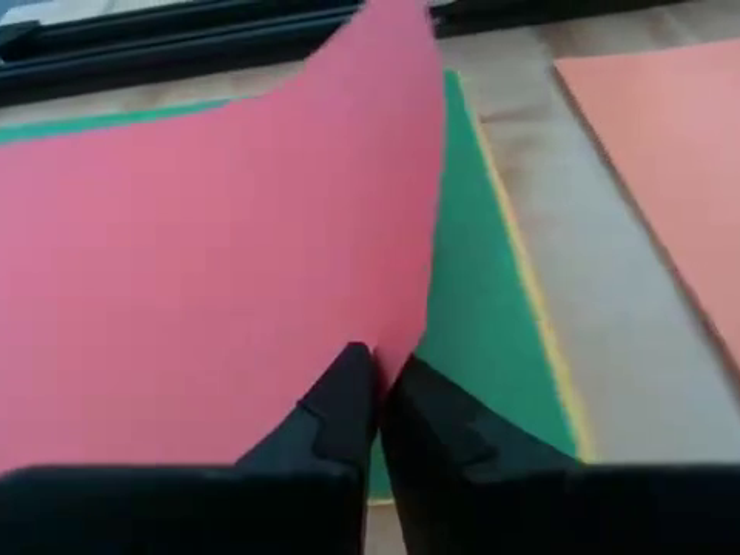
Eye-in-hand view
**Question:** Distance of the pink-red sheet seen at (x=144, y=264) from the lens?
**Answer:** ~21.0 centimetres

**Question:** Is the distance from the camera to pixel (x=171, y=443) smaller than the distance from the camera to pixel (x=107, y=213)?
**Answer:** Yep

**Question:** Work out whether pixel (x=97, y=370) or pixel (x=39, y=139) is the more distant one.
**Answer:** Pixel (x=39, y=139)

**Question:** How far back from the lens is pixel (x=213, y=113)?
**Answer:** ~28.2 centimetres

**Question:** distance from camera to pixel (x=574, y=529)?
**Answer:** ~3.8 centimetres

**Question:** Checking: how far is pixel (x=595, y=330) from my camera right now?
**Answer:** ~17.8 centimetres

**Question:** Find the distance between the pink-red sheet seen at (x=144, y=264) and pixel (x=107, y=213).
**Answer:** ~4.6 centimetres

